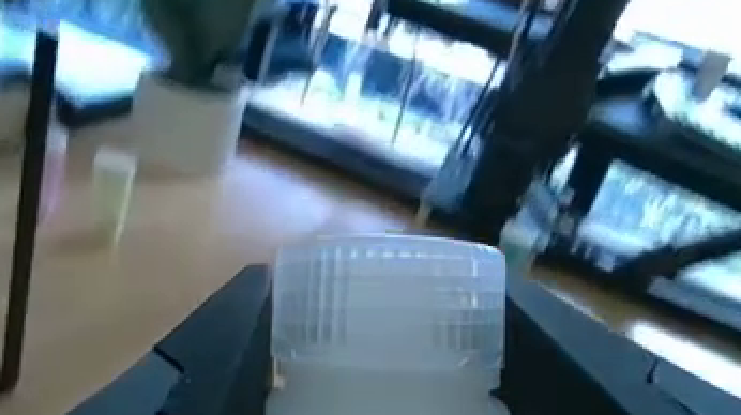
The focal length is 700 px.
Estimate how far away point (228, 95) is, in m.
0.624
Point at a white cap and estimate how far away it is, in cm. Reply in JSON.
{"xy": [390, 300], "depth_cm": 8.3}
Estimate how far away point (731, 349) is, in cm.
59.3
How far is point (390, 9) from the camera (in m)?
1.235
